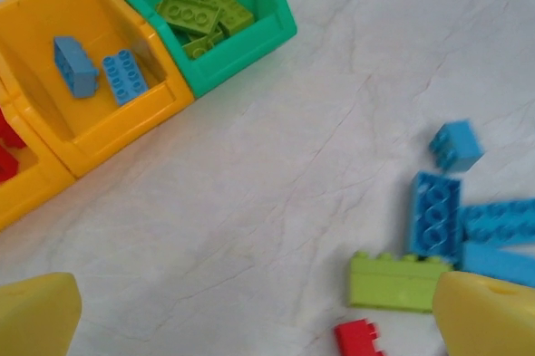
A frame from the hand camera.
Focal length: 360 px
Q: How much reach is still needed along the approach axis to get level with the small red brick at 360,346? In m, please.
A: 0.073 m.
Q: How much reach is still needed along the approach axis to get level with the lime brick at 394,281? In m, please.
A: 0.101 m.
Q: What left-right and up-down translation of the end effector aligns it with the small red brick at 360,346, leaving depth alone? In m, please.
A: Right: 0.064 m and down: 0.124 m.
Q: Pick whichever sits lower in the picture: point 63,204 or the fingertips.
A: The fingertips.
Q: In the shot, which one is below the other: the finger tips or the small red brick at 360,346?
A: The small red brick at 360,346.
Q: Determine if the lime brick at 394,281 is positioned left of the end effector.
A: Nope.
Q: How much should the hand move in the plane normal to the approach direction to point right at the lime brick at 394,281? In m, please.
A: Right: 0.091 m and down: 0.100 m.
